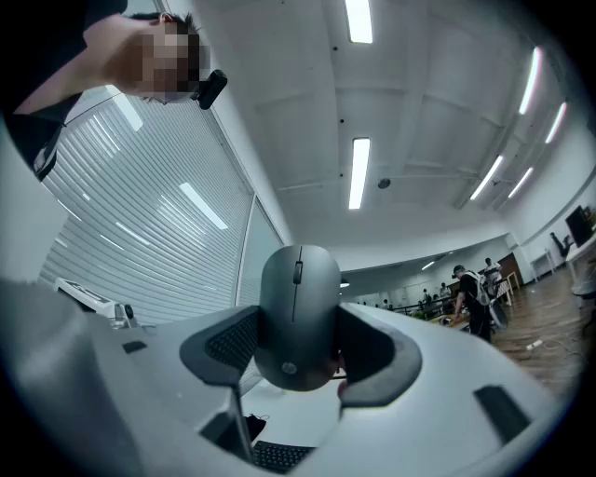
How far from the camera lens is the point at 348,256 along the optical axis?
9.993 ft

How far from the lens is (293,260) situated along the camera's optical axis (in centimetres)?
10.7

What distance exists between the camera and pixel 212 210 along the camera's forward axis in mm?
764

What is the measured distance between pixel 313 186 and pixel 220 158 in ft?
7.309

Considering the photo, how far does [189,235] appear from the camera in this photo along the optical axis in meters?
0.582

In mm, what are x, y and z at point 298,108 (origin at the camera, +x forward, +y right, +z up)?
(1576, -4, 1811)

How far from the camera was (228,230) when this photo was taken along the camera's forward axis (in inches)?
35.42

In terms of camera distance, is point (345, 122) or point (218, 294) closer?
point (218, 294)

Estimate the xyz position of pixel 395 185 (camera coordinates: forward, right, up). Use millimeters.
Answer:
(2859, 2313, 1208)

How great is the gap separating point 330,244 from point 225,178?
2.768 meters

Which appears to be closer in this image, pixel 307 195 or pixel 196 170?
pixel 196 170

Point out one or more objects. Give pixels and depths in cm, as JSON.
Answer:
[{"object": "dark grey mouse", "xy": [298, 312], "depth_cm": 9.7}]

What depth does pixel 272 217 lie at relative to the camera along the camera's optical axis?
6.200 feet

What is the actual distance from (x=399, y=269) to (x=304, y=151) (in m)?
6.210

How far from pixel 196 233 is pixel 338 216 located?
3.424 m

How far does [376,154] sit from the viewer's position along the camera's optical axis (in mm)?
2258

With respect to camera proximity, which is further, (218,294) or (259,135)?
(259,135)

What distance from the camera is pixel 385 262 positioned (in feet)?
9.167
